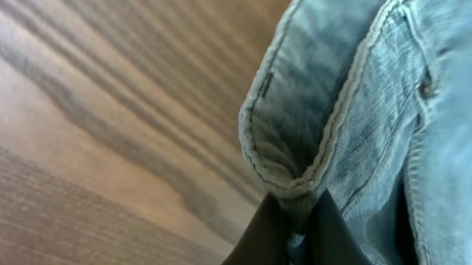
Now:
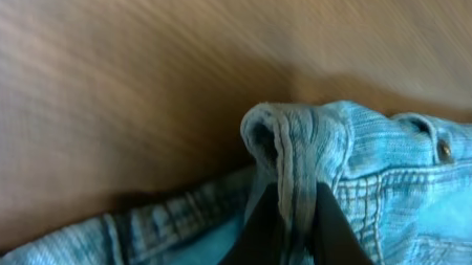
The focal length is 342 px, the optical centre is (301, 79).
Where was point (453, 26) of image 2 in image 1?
out of view
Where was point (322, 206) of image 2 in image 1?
on the gripper
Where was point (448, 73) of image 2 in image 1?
out of view
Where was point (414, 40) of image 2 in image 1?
out of view
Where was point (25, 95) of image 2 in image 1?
out of view
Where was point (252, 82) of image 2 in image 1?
out of view
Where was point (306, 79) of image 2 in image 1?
out of view
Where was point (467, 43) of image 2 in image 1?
out of view
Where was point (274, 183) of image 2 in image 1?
on the gripper
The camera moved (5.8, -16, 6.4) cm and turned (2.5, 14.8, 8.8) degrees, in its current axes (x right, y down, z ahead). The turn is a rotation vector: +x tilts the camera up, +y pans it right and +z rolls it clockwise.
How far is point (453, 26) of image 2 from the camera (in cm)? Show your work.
Match in image 1: out of view, so can't triangulate
Depth by eye ≈ 17.6 cm
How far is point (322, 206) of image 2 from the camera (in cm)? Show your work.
Match in image 1: it moves with the camera, so can't triangulate
Depth by eye ≈ 7.7 cm
